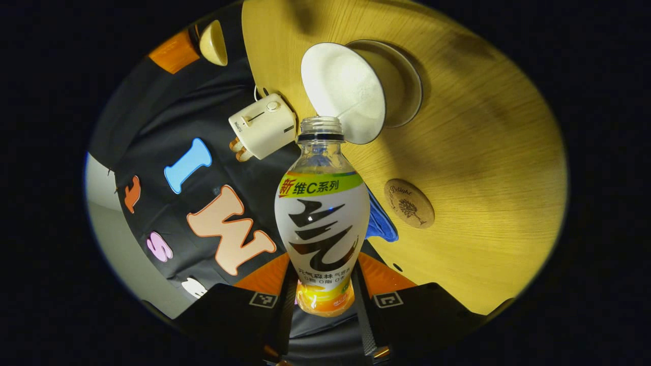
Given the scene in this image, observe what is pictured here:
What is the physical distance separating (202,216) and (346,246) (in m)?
0.85

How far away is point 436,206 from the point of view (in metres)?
0.20

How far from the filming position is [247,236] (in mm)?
681

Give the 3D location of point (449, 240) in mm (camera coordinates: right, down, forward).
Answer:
(215, 108, 207)

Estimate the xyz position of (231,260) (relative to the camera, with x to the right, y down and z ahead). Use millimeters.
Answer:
(-476, 427, 646)

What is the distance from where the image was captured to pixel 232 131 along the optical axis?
2.259 feet

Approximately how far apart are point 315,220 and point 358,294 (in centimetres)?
6.0

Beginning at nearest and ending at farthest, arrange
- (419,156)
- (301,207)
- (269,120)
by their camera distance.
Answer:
1. (301,207)
2. (419,156)
3. (269,120)

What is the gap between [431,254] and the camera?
0.937 feet

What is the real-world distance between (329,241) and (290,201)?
33mm

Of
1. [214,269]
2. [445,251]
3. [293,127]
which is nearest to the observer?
[445,251]

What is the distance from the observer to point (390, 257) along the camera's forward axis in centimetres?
59.3

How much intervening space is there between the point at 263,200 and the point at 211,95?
805 mm

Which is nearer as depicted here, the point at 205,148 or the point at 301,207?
the point at 301,207

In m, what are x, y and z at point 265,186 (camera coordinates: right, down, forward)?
(-0.281, 0.003, 0.728)

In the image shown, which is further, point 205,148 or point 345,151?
point 205,148

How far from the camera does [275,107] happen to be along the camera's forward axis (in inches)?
15.78

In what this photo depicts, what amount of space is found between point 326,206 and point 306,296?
10.2 centimetres

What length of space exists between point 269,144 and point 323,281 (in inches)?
19.60

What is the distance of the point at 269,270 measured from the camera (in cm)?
9.8

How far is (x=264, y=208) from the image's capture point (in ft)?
2.35

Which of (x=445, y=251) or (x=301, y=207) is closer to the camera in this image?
(x=301, y=207)

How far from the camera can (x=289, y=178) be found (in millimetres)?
92
